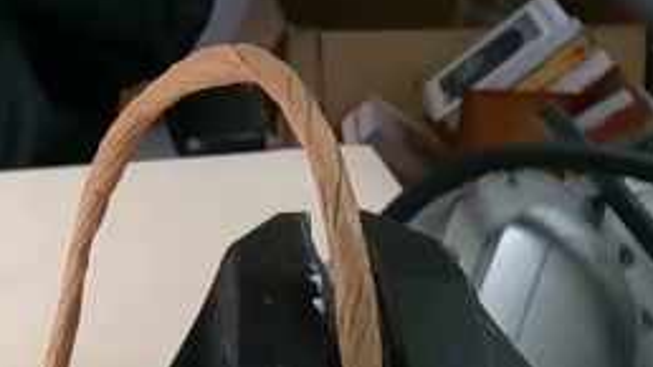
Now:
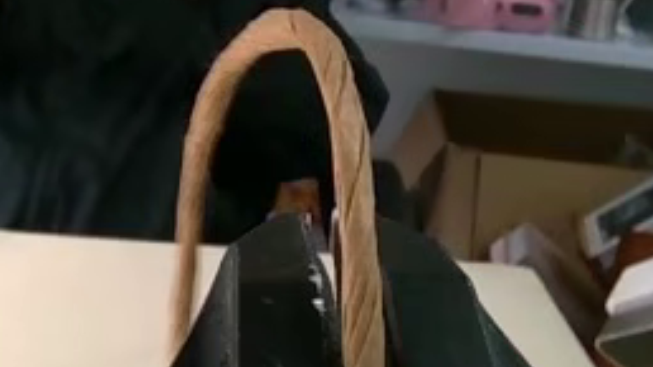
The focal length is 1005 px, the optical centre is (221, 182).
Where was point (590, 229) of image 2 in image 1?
[433, 93]
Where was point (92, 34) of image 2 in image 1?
out of view
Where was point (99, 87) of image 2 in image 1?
out of view
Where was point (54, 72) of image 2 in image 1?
out of view
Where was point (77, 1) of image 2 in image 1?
out of view
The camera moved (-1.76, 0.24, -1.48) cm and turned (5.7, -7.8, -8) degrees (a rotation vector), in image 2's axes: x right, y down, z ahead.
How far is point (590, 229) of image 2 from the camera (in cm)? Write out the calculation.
Match in image 1: (433, 93)
Lens distortion: small
Corrected for the turn = (433, 93) rotated by (-5.7, 7.8, 8) degrees = (584, 233)
Parallax in x = 584 − 590 = -6 px, too small to triangulate
Depth ≈ 141.9 cm
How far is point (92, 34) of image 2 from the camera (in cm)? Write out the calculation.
Match in image 1: out of view, so can't triangulate
Depth ≈ 97.0 cm
